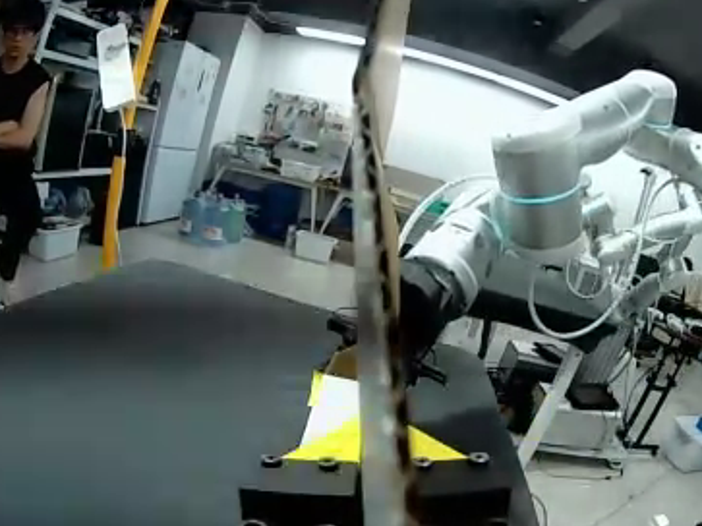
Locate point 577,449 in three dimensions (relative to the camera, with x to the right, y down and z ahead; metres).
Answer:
(1.042, 0.871, 1.545)

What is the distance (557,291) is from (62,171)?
10.878 feet

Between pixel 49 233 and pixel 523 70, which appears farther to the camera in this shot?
pixel 523 70

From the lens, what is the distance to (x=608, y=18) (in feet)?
8.405

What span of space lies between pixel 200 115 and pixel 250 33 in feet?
4.103

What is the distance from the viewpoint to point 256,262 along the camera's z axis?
141.74 inches

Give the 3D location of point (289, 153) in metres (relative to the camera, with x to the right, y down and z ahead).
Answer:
(-0.757, -1.323, 4.798)

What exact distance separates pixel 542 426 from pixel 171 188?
13.228ft

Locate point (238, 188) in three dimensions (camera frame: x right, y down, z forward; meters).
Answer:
(-1.309, -0.867, 4.586)

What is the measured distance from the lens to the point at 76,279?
2.209 m

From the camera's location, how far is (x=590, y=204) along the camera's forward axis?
1260 millimetres

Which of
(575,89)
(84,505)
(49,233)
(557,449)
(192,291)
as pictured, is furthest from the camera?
(575,89)

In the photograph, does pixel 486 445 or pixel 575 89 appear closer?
pixel 486 445

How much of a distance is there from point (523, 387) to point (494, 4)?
397.4 centimetres

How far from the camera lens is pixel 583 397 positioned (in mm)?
1563

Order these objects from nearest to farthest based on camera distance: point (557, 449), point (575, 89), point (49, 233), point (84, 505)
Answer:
point (84, 505), point (557, 449), point (49, 233), point (575, 89)

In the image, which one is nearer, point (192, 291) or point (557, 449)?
point (192, 291)

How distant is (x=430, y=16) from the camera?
160.67 inches

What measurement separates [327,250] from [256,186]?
1240 mm

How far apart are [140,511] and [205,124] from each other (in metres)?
4.729

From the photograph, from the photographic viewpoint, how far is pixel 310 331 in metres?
0.637

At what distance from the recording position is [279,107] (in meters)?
4.835

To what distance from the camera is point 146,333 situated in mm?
485
